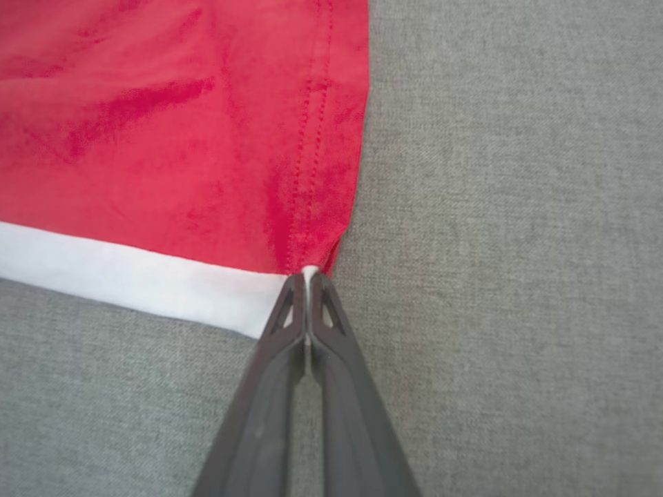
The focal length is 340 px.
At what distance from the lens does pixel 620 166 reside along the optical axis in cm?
11.2

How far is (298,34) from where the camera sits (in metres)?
0.117

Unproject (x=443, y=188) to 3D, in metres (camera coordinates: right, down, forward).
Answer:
(0.037, -0.020, 0.113)

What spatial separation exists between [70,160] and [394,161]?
0.114 metres

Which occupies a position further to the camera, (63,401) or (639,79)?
(639,79)

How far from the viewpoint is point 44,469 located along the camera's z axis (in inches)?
3.84

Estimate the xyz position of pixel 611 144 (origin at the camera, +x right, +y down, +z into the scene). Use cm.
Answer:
(9.4, -3.5, 11.5)

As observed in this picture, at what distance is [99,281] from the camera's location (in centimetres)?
10.7

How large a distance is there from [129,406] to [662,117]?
7.83 inches

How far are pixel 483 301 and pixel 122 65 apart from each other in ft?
0.502

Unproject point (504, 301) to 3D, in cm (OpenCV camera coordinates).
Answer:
(5.1, 1.6, 10.2)

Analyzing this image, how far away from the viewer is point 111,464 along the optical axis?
0.095 metres

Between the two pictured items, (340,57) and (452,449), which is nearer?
(452,449)

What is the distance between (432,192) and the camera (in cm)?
11.2

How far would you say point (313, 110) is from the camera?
4.43 inches

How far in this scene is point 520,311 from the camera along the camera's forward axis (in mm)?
101

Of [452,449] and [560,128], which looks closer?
[452,449]

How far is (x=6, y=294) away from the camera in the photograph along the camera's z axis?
0.352 feet

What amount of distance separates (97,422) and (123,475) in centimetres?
1.7

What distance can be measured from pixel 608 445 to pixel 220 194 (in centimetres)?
13.4

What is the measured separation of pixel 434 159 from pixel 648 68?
0.301 ft
